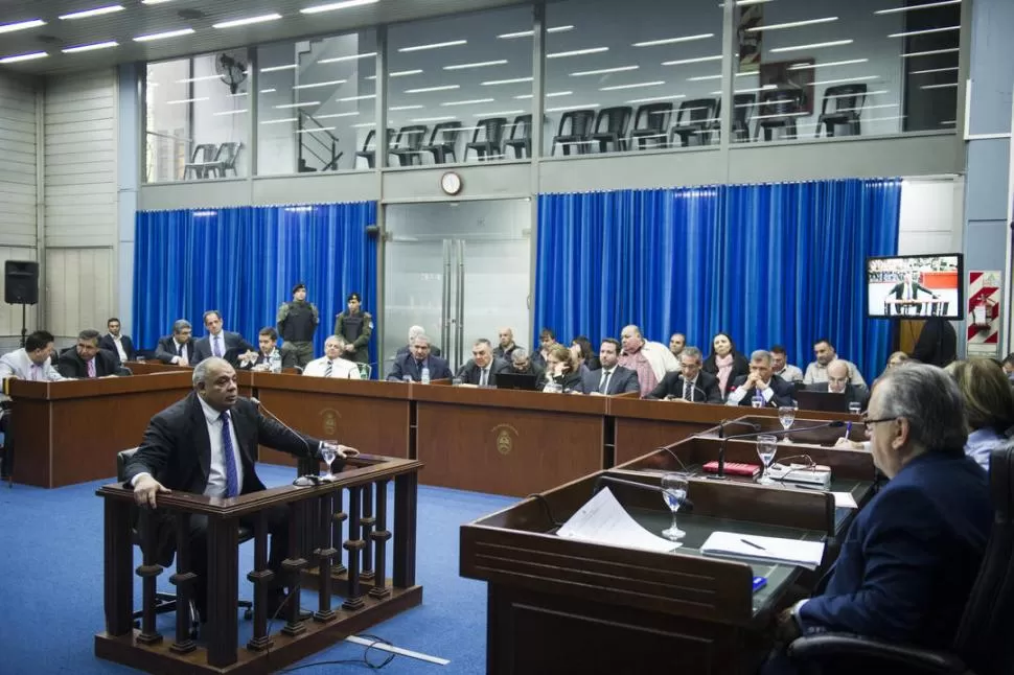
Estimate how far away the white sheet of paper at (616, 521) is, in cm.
244.5
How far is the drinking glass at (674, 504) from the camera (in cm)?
260.4
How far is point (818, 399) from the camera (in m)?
5.430
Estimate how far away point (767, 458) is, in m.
3.385
